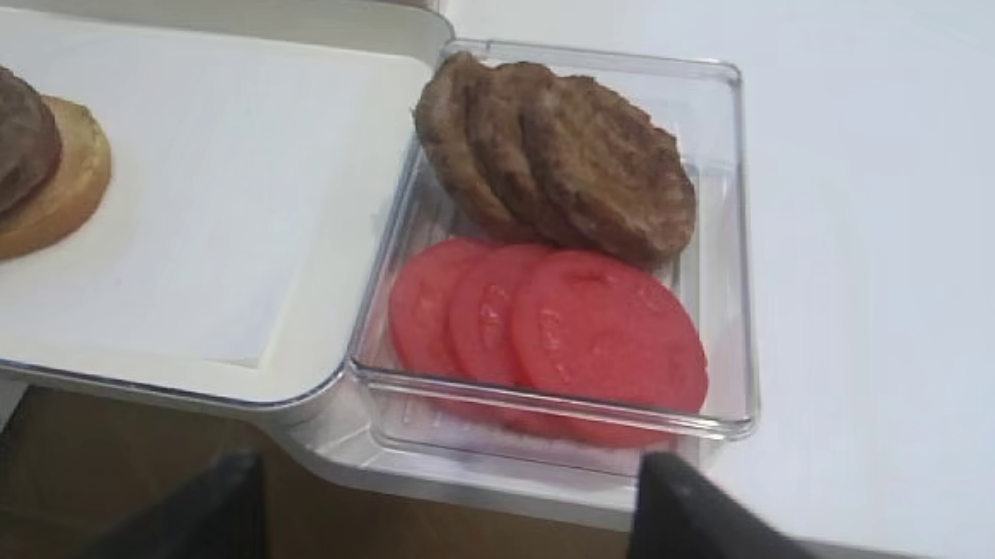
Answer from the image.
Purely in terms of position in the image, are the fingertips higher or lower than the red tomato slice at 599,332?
lower
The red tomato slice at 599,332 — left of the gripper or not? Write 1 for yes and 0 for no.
0
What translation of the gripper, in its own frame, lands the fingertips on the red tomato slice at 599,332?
5.5 cm to the right; 4.2 cm down; 18.3 cm forward
